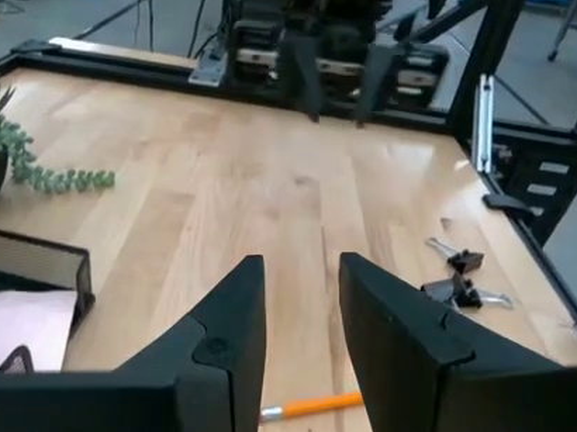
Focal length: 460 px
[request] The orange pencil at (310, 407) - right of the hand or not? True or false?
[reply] True.
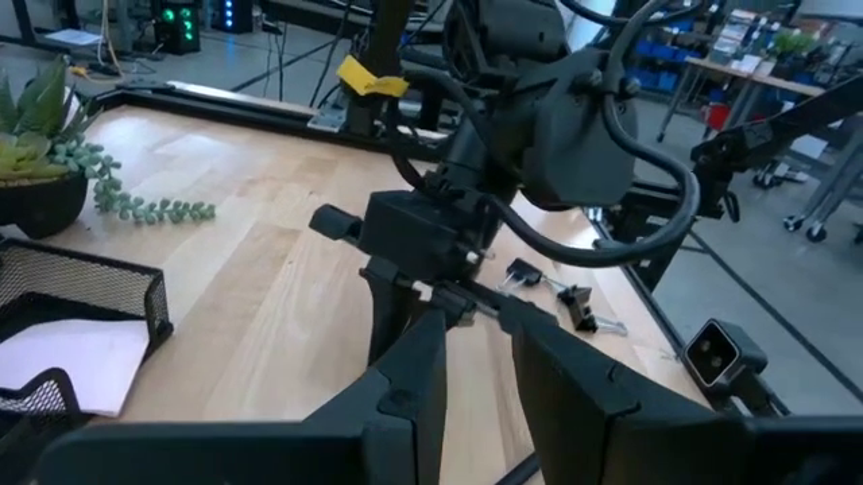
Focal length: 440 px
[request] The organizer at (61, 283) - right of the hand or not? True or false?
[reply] False.
